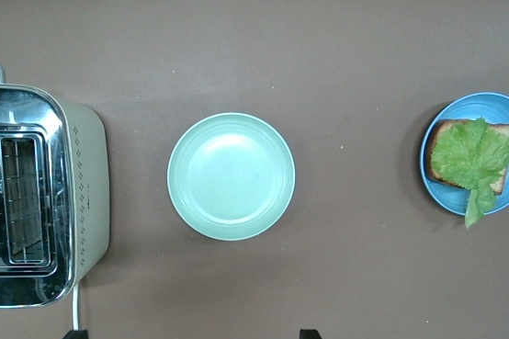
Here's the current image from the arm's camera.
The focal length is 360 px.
**Should someone push the toaster leftward, as the camera sees it, to bring it within the gripper's reach?**
no

**To move the toaster off the picture by the shortest route, should it be slid right or left?**
left

